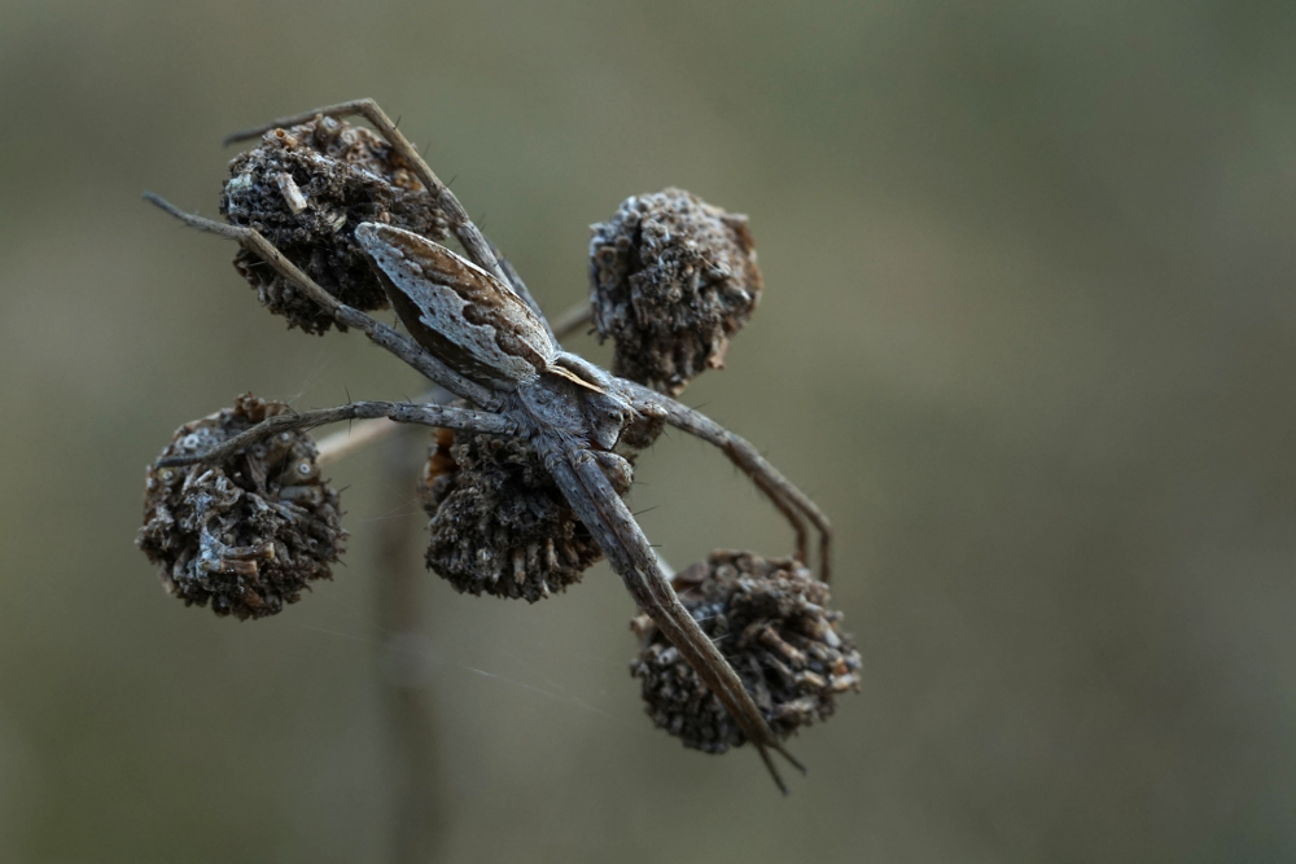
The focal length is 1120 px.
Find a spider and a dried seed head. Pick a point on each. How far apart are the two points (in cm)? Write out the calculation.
Spider: pixel (524, 399), depth ~ 4.6 cm
Dried seed head: pixel (322, 213), depth ~ 3.9 cm
Gap in the image plane ~ 0.9 cm
Depth gap = 4.6 - 3.9 = 0.7 cm
Straight-line distance = sqrt(gap in the image plane**2 + depth gap**2) = sqrt(0.9**2 + 0.7**2) = 1.1 cm
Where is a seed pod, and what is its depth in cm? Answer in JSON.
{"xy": [754, 647], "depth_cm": 4.3}
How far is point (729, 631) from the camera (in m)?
0.04
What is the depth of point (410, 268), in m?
0.04
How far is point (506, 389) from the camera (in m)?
0.05
